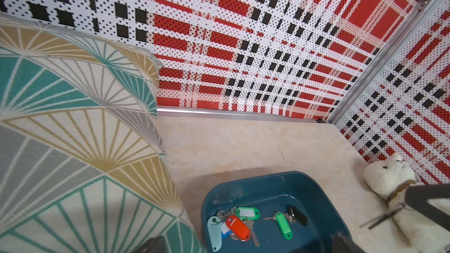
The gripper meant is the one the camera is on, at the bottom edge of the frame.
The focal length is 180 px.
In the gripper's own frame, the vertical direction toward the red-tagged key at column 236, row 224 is down.
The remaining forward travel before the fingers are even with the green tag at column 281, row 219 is 0.193 meters.
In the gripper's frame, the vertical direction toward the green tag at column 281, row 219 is down.
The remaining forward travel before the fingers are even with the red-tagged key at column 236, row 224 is 0.157 meters.
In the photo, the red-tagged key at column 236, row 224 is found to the left of the gripper.
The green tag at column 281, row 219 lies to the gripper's right.
